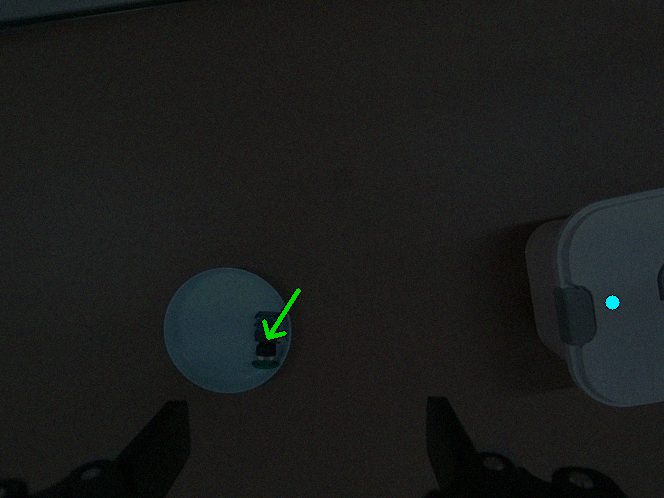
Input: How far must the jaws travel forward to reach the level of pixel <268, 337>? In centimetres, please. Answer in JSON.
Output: {"estimate_cm": 39.6}
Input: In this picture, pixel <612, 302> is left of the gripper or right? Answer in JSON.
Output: {"estimate": "right"}
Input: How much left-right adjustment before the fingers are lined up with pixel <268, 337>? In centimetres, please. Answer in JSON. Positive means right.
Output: {"right_cm": -8.5}
